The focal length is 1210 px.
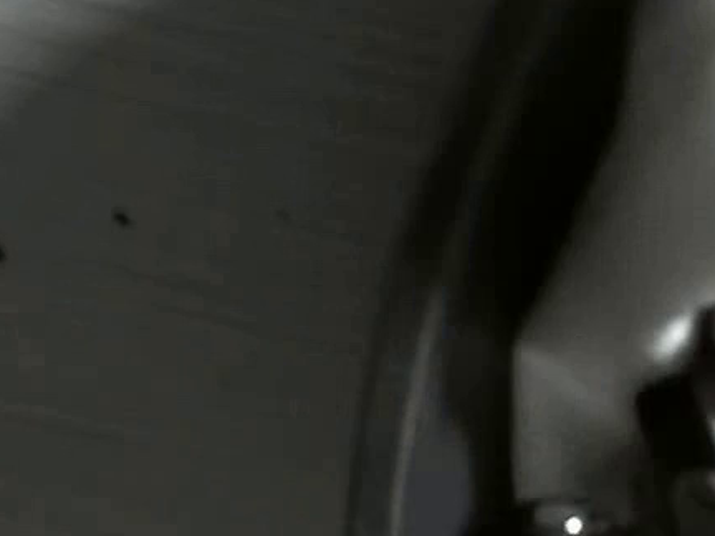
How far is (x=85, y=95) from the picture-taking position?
0.603 feet

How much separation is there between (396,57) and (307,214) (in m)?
0.027

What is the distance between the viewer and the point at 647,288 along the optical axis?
0.155 m

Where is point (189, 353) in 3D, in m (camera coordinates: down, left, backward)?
(0.013, 0.025, -0.190)

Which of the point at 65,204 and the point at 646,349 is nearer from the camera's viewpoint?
the point at 646,349

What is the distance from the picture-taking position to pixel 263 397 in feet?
0.620

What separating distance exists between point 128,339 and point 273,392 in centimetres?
2.3

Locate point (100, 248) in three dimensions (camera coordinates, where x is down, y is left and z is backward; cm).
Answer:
(-0.3, 3.8, -18.8)

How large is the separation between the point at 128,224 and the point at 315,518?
5.3 cm

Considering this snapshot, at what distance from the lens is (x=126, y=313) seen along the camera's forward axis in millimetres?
190

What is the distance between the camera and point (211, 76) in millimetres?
181

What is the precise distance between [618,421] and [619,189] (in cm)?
3.1

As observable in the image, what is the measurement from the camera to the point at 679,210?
151 millimetres

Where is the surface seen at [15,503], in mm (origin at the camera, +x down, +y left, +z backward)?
(37, 53, -198)

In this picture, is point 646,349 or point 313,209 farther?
point 313,209

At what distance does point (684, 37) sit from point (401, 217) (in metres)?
0.051

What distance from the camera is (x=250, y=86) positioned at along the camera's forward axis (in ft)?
0.592

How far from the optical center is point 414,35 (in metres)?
0.176

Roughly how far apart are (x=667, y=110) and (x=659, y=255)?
1.9cm

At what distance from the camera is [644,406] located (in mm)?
158

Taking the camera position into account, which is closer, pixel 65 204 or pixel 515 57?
pixel 515 57
